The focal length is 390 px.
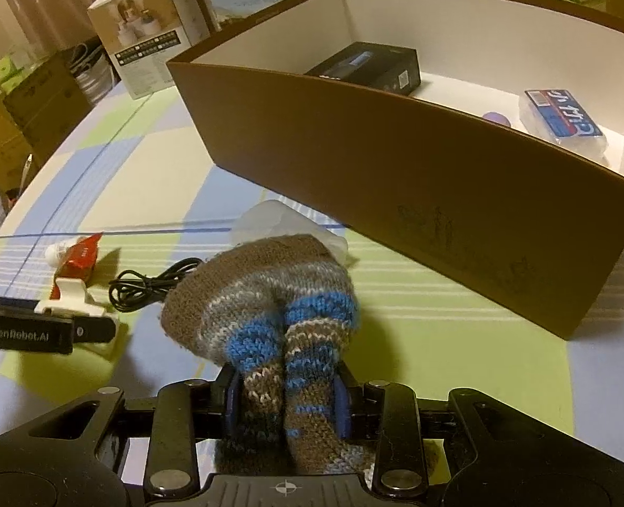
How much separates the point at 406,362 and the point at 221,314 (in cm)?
12.5

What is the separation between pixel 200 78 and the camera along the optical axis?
0.885 ft

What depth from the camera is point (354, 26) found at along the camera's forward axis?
422 mm

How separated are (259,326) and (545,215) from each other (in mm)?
128

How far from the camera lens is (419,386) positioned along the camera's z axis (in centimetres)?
19.9

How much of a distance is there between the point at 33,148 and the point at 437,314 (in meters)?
1.24

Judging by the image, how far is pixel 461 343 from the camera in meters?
0.21

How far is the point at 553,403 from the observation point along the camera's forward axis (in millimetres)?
172

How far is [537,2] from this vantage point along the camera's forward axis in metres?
0.26

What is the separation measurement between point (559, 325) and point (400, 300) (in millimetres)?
99

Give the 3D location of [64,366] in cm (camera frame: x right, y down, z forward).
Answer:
(-19.4, 8.8, 25.7)

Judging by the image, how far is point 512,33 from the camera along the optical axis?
29.8 cm

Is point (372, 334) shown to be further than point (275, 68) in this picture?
No

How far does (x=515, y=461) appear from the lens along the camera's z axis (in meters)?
0.06

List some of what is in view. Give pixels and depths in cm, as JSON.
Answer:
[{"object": "black carton", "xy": [373, 66], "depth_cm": 34.8}, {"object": "blue tissue packet", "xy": [560, 119], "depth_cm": 26.5}, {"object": "striped brown-and-blue knitted sock", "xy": [265, 297], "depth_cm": 13.1}]

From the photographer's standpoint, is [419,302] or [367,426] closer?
[367,426]

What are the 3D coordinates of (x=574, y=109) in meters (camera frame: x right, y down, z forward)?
(0.229, -0.127, 0.270)

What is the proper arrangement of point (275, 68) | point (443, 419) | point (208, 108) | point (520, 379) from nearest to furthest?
point (443, 419) < point (520, 379) < point (208, 108) < point (275, 68)
